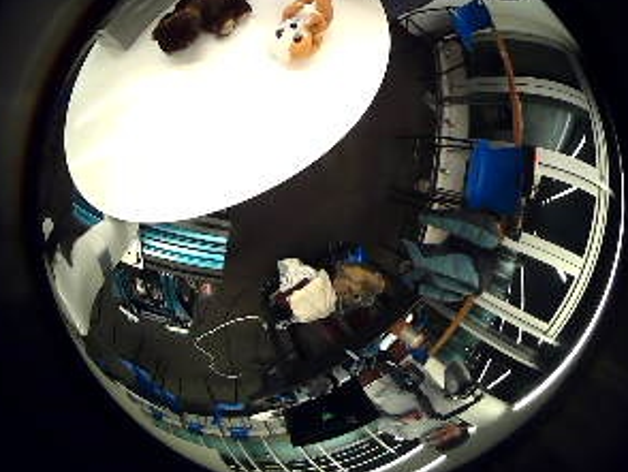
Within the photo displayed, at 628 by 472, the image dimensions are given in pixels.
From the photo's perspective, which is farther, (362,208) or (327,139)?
(362,208)

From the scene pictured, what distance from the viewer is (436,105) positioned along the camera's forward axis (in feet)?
4.05

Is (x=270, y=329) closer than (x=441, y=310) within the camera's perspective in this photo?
Yes

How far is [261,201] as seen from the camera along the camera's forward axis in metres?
1.02

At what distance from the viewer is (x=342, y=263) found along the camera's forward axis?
113.2cm

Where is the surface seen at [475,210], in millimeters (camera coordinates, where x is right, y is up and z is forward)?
(1149, 120, 806)

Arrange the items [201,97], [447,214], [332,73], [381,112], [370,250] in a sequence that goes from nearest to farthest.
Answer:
1. [201,97]
2. [332,73]
3. [447,214]
4. [381,112]
5. [370,250]

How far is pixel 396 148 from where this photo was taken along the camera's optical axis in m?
1.28

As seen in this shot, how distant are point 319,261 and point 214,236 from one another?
43.46 inches

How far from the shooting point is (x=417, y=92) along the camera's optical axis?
1110 mm

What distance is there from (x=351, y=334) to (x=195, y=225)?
4.828 ft

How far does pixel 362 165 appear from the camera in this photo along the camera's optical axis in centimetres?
120.5

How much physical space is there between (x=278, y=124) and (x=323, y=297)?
3.698 ft

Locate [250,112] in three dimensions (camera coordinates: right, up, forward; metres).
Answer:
(-0.122, 0.215, 0.228)

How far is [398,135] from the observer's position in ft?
4.02

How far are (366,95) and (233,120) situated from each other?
0.31m

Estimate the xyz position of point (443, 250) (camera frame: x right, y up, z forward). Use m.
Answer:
(0.945, -0.156, 0.988)

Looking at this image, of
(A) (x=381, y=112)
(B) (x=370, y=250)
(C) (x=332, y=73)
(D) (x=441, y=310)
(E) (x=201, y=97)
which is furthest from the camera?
(D) (x=441, y=310)

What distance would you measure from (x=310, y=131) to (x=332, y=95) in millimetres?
100

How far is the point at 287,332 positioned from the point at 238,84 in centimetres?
165.2

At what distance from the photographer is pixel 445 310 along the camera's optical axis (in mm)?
2178

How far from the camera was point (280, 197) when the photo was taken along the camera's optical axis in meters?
1.06

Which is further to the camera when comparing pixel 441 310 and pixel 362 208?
pixel 441 310
